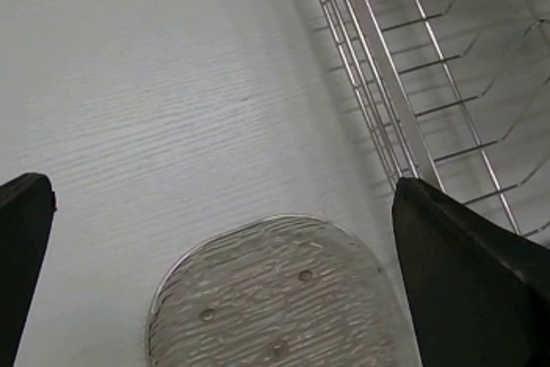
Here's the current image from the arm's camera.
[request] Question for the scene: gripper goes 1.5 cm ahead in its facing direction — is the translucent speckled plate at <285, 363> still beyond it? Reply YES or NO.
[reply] YES.
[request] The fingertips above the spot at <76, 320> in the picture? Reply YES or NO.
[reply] YES.
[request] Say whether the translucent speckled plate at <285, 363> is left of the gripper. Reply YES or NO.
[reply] NO.
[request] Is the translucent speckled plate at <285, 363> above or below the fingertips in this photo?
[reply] Below.
